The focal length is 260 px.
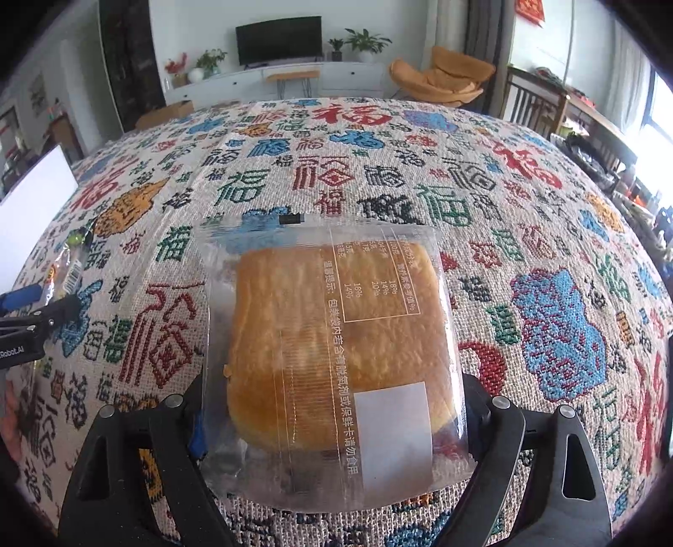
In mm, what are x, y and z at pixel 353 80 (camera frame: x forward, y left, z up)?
(1942, -189, 1883)

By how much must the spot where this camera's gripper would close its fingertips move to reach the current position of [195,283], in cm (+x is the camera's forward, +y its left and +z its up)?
(1.0, 8.3, 3.4)

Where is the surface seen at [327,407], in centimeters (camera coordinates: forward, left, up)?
(6.8, 0.2, -3.6)

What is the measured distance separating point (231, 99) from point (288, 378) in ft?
9.558

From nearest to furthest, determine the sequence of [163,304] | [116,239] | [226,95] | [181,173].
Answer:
[163,304], [116,239], [181,173], [226,95]

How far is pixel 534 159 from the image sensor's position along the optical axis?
0.915ft

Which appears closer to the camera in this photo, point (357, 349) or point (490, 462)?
point (490, 462)

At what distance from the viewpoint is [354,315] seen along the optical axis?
0.082 meters

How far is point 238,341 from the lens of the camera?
78 millimetres

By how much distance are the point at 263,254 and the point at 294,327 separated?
0.032 m

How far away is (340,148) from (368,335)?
226 mm

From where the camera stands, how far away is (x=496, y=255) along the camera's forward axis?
155mm

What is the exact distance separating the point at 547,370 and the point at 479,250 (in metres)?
0.092

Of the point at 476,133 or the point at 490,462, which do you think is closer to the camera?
the point at 490,462

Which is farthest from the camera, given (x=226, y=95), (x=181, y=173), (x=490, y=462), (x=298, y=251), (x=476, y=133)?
(x=226, y=95)

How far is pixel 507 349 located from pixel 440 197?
0.128 m

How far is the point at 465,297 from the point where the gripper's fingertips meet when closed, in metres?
0.078

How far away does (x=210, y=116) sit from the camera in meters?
0.371

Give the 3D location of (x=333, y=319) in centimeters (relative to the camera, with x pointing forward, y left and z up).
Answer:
(8.1, 0.0, -1.3)

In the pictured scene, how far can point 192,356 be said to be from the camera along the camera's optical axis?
0.111m

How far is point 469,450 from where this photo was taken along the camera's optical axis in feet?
0.209

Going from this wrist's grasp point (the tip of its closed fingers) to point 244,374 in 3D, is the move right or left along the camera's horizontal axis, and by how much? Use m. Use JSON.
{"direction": "left", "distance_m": 0.028}

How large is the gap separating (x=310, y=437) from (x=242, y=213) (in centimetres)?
16.0

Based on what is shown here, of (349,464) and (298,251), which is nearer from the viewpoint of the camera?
(349,464)

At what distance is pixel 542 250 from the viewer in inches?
6.22

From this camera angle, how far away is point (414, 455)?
0.203 ft

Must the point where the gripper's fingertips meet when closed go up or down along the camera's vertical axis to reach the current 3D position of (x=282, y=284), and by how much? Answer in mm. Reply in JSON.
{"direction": "up", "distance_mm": 35}
